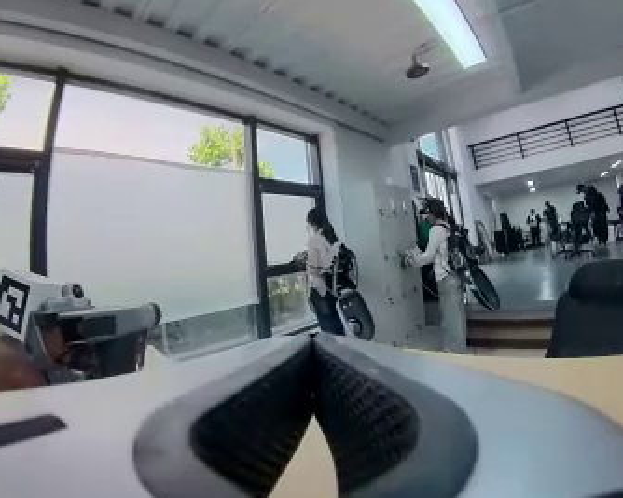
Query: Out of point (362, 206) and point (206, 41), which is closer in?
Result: Point (206, 41).
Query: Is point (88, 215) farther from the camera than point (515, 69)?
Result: No.
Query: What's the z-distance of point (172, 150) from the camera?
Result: 2.12 m.
